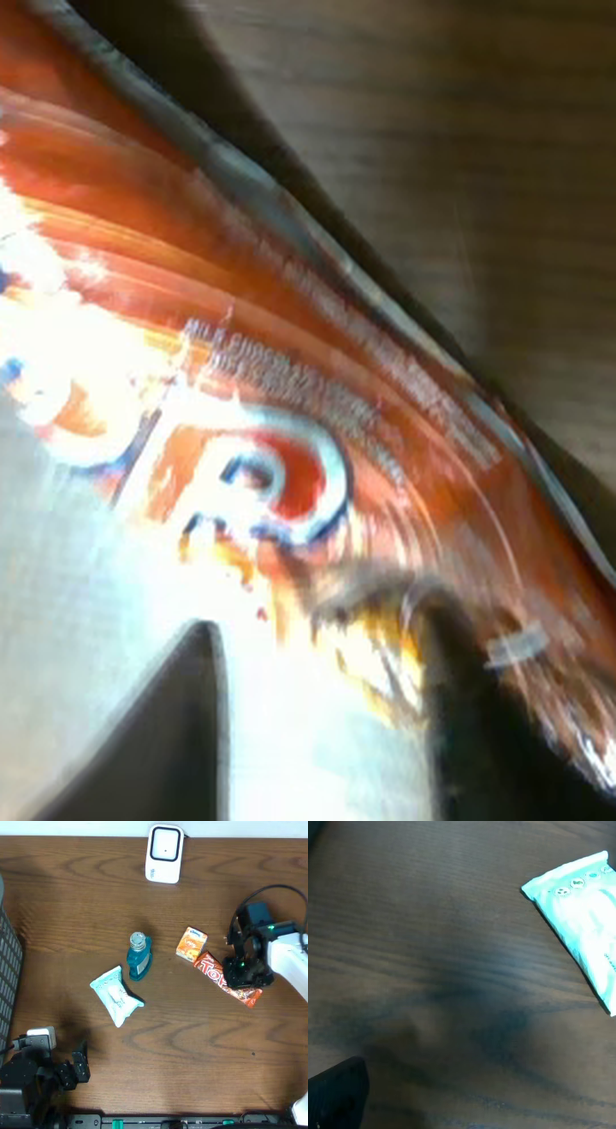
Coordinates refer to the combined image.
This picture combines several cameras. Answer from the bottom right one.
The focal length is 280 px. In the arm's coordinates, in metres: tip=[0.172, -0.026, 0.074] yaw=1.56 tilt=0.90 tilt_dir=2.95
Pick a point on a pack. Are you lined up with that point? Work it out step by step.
Pack: pixel (605, 929)
Going straight down, the gripper lands at: (466, 1086)
Error right in the image ~ 0.097 m
Error up in the image ~ 0.114 m
Image right, in the arm's axes = (cos(yaw), sin(yaw)) = (cos(1.56), sin(1.56)) = (0.011, 1.000)
Image up, in the arm's axes = (-sin(yaw), cos(yaw)) = (-1.000, 0.011)
Move = error right * image right + error up * image up = 0.097 * (0.011, 1.000) + 0.114 * (-1.000, 0.011) = (-0.113, 0.098) m
Goal = tip + move = (0.172, -0.026) + (-0.113, 0.098) = (0.059, 0.072) m
Length of the move = sqrt((-0.113)**2 + 0.098**2) = 0.150 m
Lined up (within 0.02 m)? 0.150 >= 0.02, so no
